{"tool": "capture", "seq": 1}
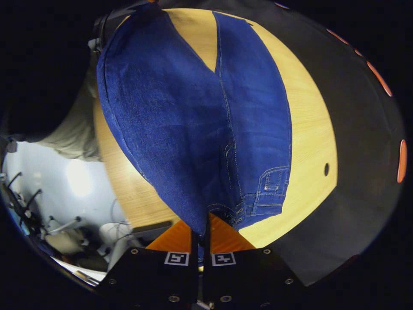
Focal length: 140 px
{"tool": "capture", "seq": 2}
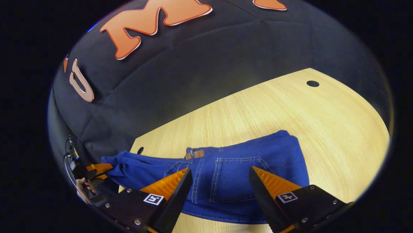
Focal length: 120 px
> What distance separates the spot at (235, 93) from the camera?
approximately 0.496 metres
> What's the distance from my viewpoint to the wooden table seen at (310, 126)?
approximately 0.210 metres
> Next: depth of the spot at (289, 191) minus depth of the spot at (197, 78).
approximately -0.355 metres
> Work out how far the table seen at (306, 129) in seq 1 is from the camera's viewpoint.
approximately 0.276 metres
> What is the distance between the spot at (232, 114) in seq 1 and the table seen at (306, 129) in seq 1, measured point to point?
approximately 0.227 metres
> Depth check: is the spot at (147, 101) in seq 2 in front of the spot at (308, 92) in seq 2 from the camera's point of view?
no
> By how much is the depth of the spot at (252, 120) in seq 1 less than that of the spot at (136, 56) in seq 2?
0.103 metres
